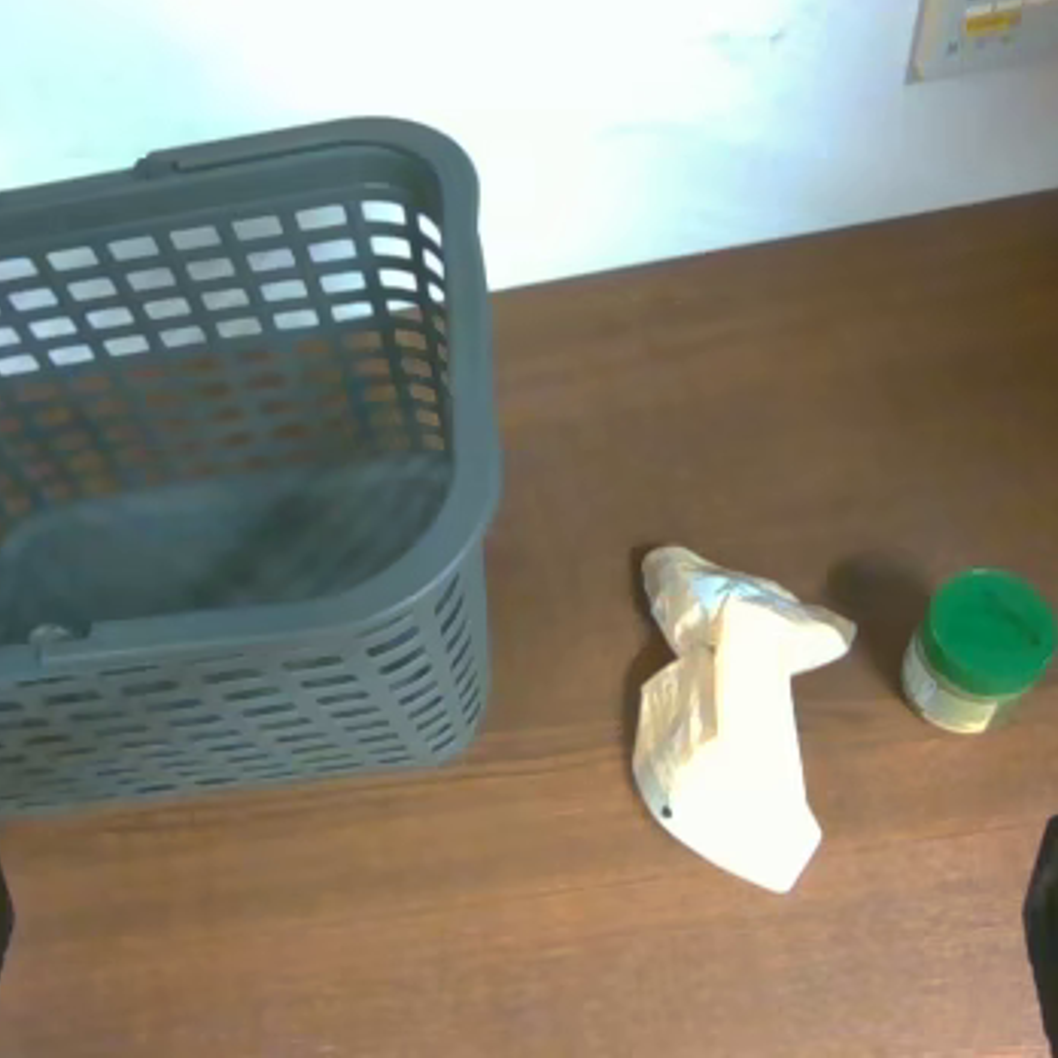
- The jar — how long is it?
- ~95 mm
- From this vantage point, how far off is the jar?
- ~519 mm
